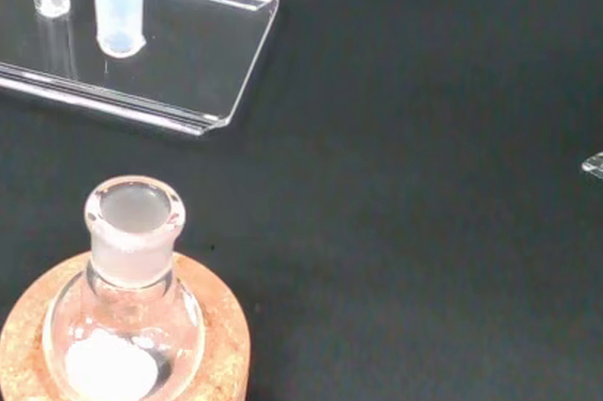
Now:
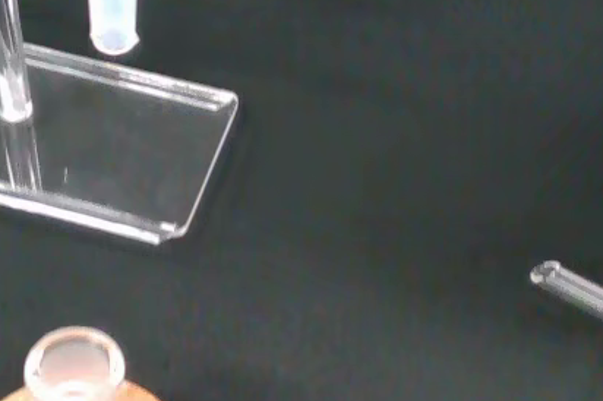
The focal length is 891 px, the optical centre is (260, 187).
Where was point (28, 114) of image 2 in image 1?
[66, 11]
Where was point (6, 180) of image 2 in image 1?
[45, 72]
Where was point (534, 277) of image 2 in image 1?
[586, 166]
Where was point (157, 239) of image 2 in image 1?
[199, 129]
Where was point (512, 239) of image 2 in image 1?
[560, 132]
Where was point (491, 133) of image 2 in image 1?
[535, 32]
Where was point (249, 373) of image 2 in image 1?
[296, 255]
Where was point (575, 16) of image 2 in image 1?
out of view
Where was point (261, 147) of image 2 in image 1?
[300, 44]
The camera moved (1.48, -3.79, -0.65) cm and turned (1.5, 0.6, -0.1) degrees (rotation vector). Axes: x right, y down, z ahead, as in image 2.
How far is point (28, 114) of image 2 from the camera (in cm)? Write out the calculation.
Same point in image 1: (66, 11)
Lens distortion: small
Without the rotation = (66, 11) rotated by (-1.5, -0.6, 0.1) degrees = (57, 34)
Parallax in y = 34 - 114 = -80 px
Pixels from centre = 34 - 187 = -153 px
Depth = (focal length * move down - pixels from centre * move ahead) / parallax = (891 * (-3.79) - (-153) * (-0.65)) / (-80) = (-3376.89 - 99.45) / (-80) = -3476.34 / (-80) = 43.5 cm
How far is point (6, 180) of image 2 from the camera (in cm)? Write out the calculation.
Same point in image 1: (45, 72)
Lens distortion: small
Without the rotation = (45, 72) rotated by (-1.5, -0.6, 0.1) degrees = (36, 95)
Parallax in y = 95 - 180 = -85 px
Pixels from centre = 95 - 187 = -92 px
Depth = (focal length * move down - pixels from centre * move ahead) / parallax = (891 * (-3.79) - (-92) * (-0.65)) / (-85) = (-3376.89 - 59.8) / (-85) = -3436.69 / (-85) = 40.4 cm
